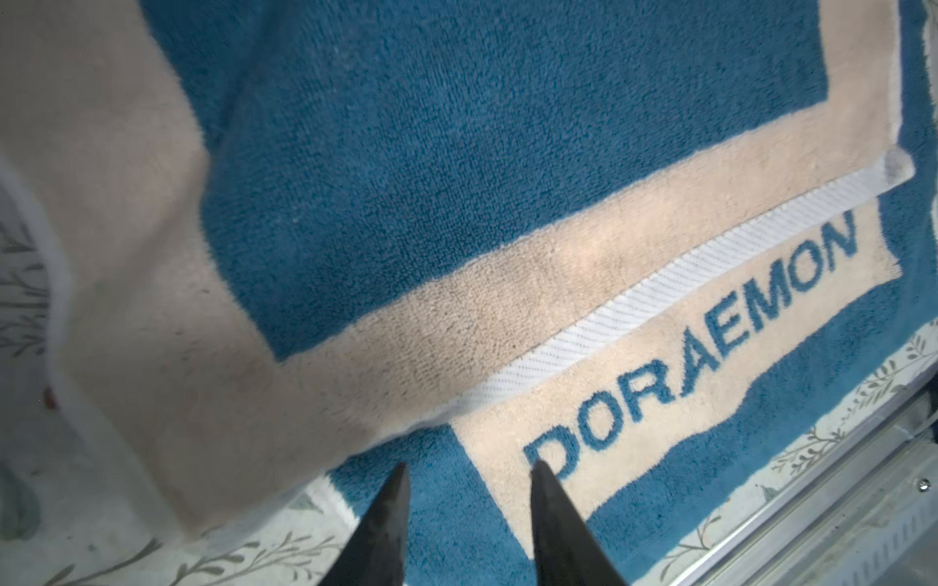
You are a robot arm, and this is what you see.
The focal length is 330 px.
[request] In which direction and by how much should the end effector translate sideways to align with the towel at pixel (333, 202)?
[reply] Left by 3.9 centimeters.
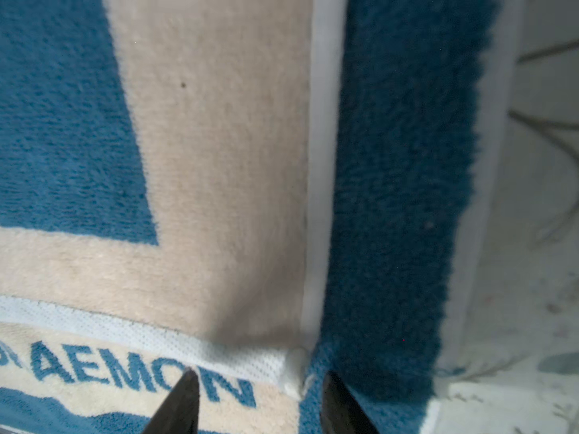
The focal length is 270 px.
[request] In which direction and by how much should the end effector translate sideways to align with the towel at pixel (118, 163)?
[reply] Left by 4.1 centimeters.
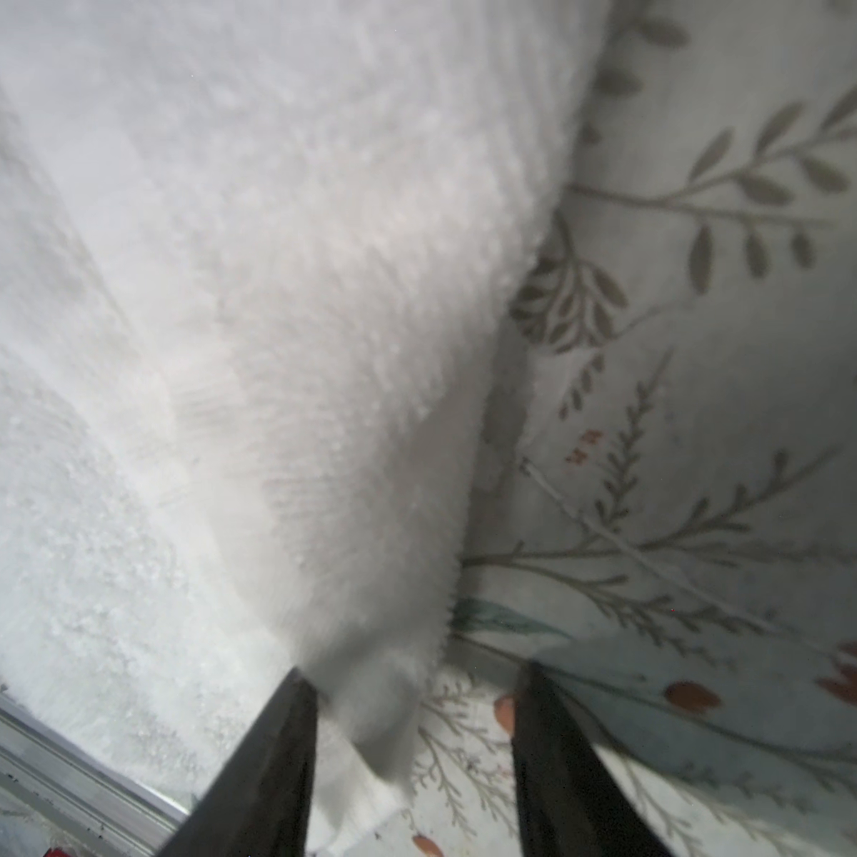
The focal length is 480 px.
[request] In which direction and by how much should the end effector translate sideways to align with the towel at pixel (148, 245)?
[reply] Left by 3.6 centimeters.
